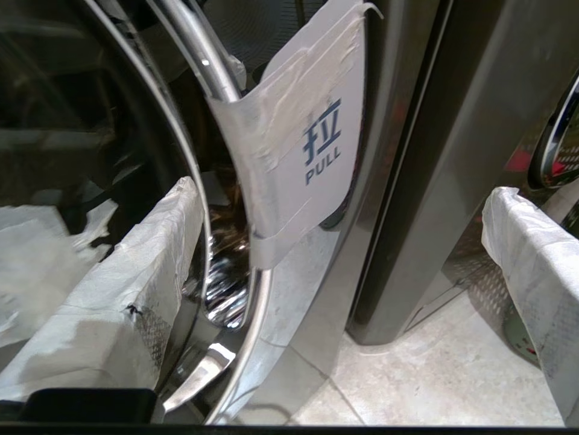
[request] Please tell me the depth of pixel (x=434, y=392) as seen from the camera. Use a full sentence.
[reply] Seen from the camera, pixel (x=434, y=392) lies at a depth of 63.1cm.
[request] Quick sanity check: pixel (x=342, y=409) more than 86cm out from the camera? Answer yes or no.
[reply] No
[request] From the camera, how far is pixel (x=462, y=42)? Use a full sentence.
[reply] Relative to the camera, pixel (x=462, y=42) sits at a depth of 21.1cm.
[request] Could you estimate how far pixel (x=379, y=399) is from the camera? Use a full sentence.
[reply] The estimated depth of pixel (x=379, y=399) from the camera is 62.7cm.
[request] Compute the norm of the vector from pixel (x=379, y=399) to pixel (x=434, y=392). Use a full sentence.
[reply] The straight-line distance between pixel (x=379, y=399) and pixel (x=434, y=392) is 9.4cm.
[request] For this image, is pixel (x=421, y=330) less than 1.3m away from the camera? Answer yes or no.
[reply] Yes
